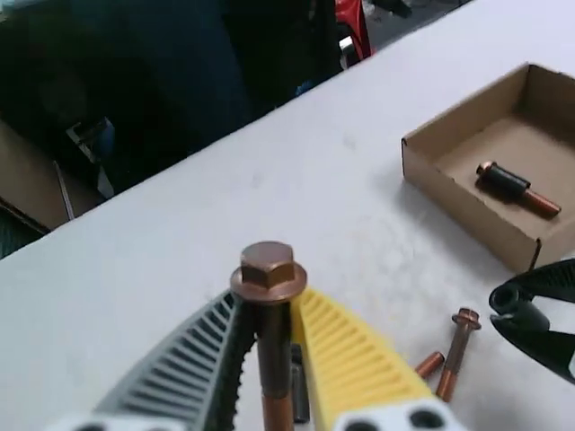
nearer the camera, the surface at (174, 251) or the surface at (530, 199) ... The surface at (530, 199)
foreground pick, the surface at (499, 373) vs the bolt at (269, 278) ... The bolt at (269, 278)
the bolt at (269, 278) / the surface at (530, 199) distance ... 30.8 centimetres
